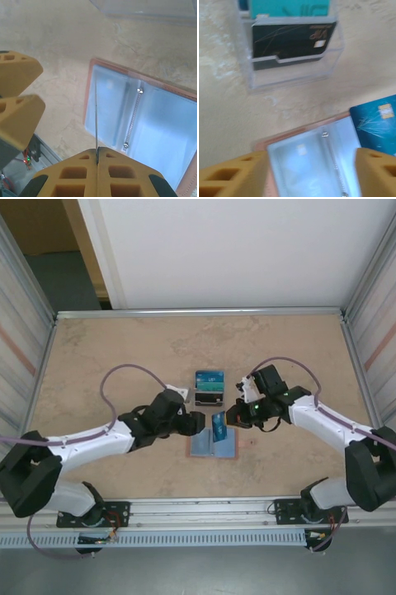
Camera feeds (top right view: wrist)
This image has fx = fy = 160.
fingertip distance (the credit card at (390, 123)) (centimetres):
7
